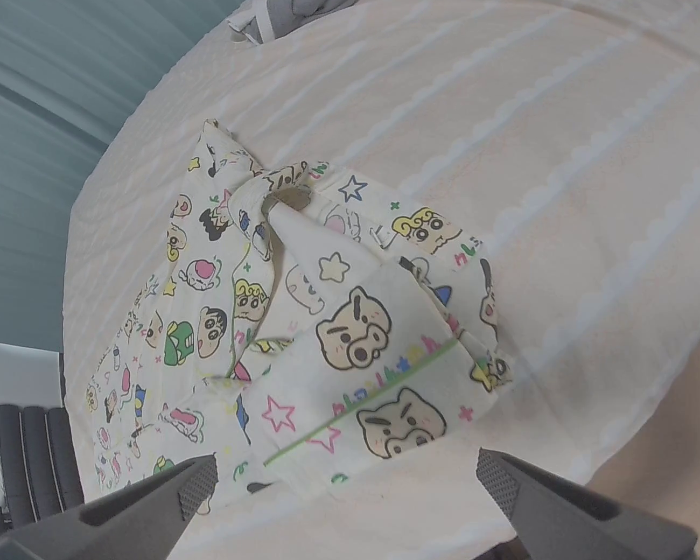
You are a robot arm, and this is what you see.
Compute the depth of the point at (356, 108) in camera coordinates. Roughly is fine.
It's about 11 in away.
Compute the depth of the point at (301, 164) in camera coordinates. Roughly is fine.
It's about 9 in away.
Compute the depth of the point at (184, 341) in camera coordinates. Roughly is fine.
It's about 10 in away.
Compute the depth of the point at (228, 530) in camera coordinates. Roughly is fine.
It's about 7 in away.
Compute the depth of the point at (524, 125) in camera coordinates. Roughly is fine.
It's about 8 in away.
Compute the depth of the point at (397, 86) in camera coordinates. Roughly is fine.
It's about 10 in away.
